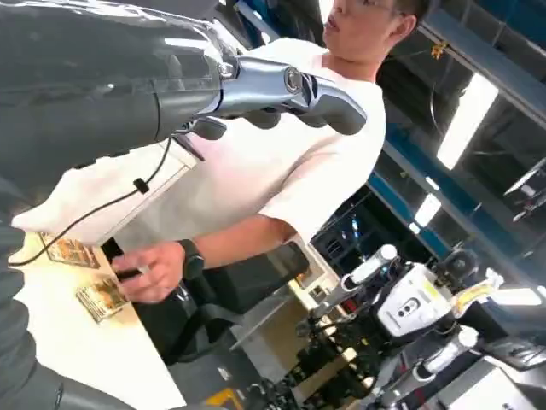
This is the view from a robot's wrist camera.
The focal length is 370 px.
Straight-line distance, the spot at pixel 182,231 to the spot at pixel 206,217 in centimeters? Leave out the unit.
7.1
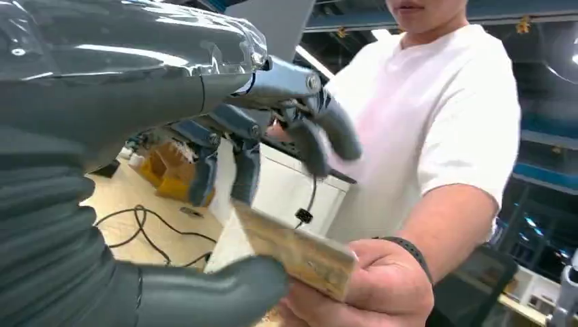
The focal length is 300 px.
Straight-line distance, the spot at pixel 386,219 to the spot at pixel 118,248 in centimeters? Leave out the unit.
47.5
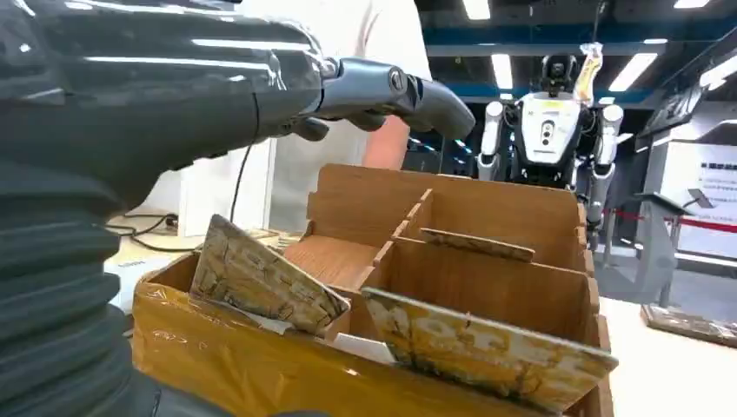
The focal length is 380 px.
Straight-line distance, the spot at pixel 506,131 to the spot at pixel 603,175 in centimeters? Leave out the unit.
53.2
